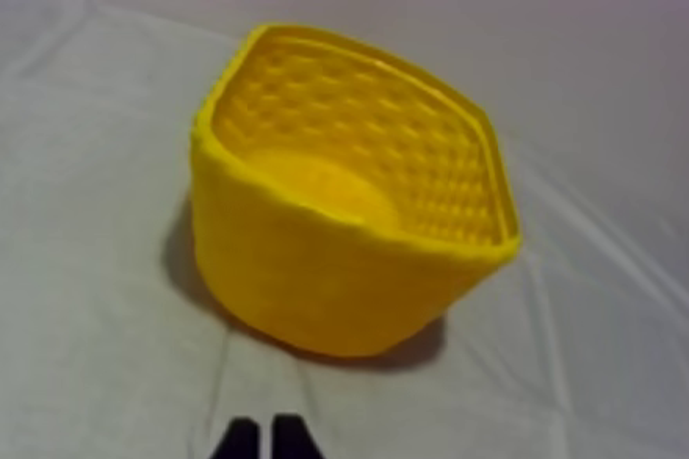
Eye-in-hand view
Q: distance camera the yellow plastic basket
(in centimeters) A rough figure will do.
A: 28 centimetres.
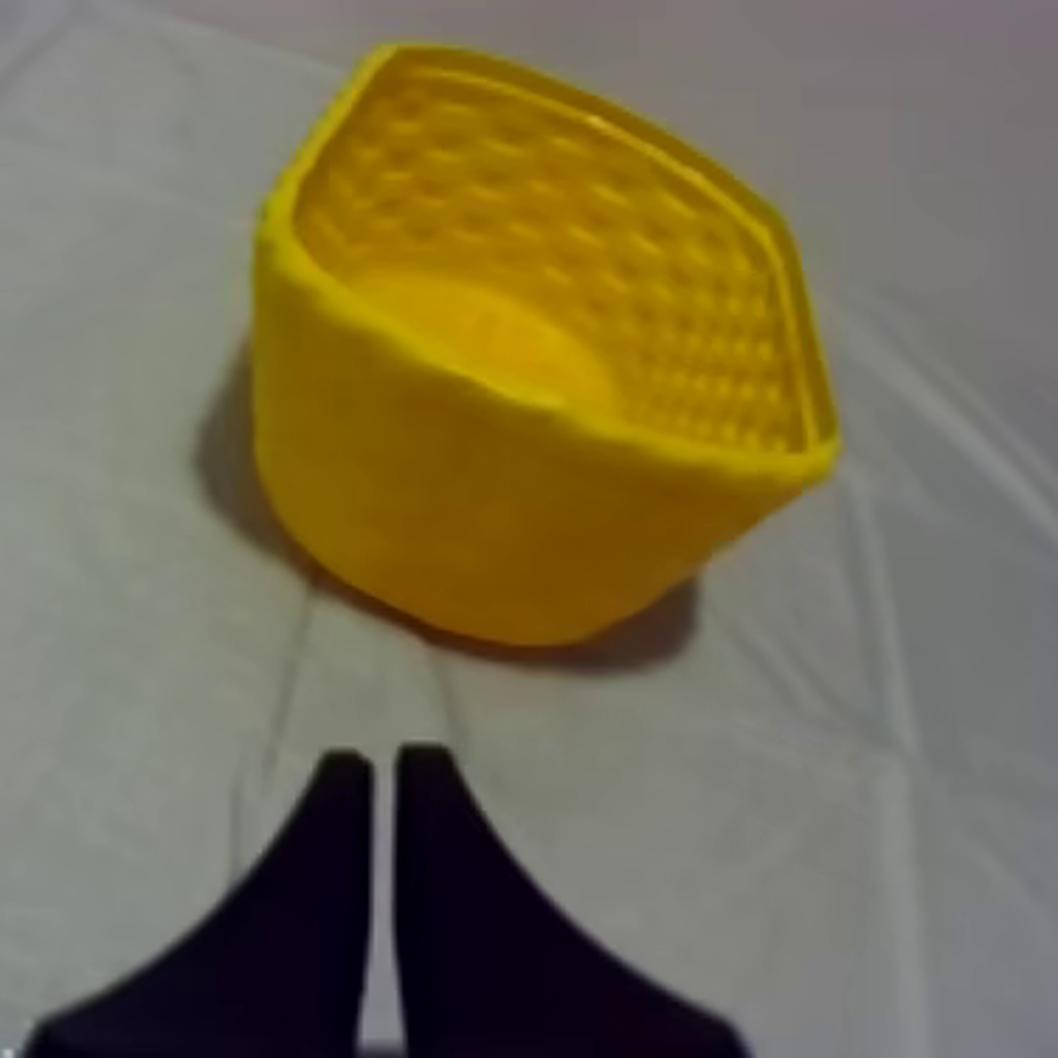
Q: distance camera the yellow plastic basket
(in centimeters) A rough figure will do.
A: 26 centimetres.
